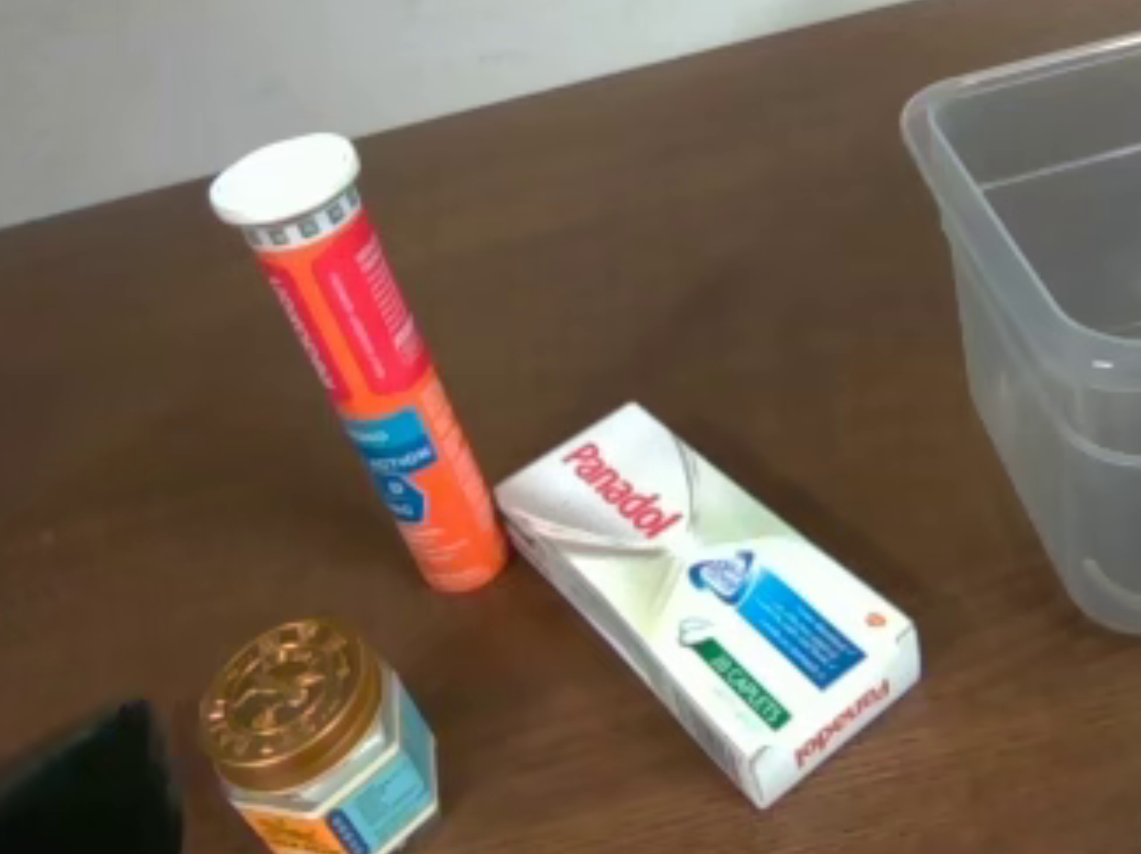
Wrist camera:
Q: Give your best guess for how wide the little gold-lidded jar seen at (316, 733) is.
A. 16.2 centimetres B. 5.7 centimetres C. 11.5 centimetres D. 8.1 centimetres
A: B.
